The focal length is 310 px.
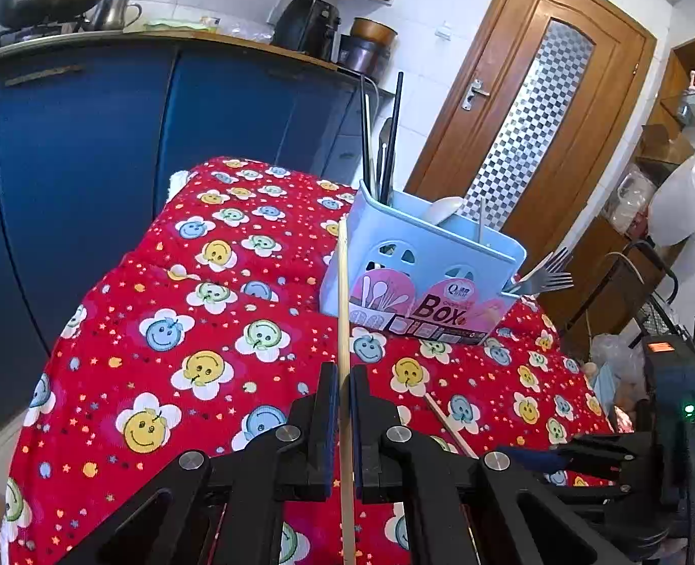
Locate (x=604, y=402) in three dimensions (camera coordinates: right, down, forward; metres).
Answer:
(0.456, 0.208, 0.385)

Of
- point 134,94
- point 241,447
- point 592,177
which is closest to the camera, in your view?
point 241,447

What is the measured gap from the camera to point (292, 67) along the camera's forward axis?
74.0 centimetres

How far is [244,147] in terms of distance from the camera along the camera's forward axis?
0.807 meters

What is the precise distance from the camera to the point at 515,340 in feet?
1.210

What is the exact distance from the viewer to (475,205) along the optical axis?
1.495 m

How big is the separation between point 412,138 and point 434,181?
25.5 centimetres

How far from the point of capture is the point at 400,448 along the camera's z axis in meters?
0.073

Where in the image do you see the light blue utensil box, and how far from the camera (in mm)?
[420,273], 246 mm

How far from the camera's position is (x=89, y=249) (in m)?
0.509

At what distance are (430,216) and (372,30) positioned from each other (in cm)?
140.1

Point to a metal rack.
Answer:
(673, 283)

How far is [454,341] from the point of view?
30.5 centimetres

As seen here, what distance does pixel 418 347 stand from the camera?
27.7 cm

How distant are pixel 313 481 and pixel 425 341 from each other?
0.240 metres

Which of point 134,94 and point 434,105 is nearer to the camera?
point 134,94

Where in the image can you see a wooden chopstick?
(342, 299)

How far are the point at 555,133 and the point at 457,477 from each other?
1.654 m

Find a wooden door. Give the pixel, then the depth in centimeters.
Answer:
[531, 137], 121.3 centimeters

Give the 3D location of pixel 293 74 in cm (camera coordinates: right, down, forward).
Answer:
(-15.8, -61.4, 76.5)

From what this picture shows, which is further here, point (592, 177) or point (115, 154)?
point (592, 177)

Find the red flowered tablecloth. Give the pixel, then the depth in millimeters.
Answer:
(192, 329), 204 millimeters
